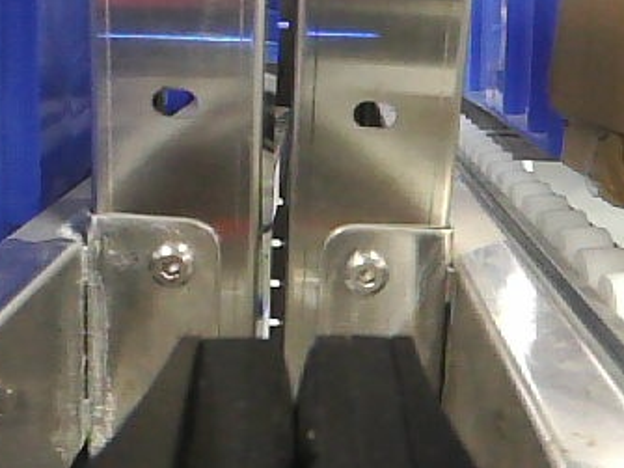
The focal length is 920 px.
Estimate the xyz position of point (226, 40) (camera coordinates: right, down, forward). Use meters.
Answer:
(-0.023, -0.053, 0.245)

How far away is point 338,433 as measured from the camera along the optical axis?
85mm

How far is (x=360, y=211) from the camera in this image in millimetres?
264

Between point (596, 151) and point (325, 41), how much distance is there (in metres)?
0.34

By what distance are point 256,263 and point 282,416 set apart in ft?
0.57

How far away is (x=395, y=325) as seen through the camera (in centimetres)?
26.8

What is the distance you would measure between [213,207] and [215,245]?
1.1 cm

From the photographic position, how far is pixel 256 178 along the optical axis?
25.9cm

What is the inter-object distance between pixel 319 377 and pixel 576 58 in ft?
1.74

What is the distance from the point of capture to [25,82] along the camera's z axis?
0.29m

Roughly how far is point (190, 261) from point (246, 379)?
16.6 centimetres

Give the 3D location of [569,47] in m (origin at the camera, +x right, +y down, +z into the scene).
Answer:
(0.167, -0.121, 0.593)

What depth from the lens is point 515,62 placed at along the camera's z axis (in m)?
0.77

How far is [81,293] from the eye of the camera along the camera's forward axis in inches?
10.18

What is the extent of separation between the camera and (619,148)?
1.692ft

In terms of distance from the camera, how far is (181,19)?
0.799ft

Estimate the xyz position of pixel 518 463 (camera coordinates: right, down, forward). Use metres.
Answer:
(0.030, 0.034, 0.142)

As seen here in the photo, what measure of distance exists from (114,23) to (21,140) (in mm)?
77
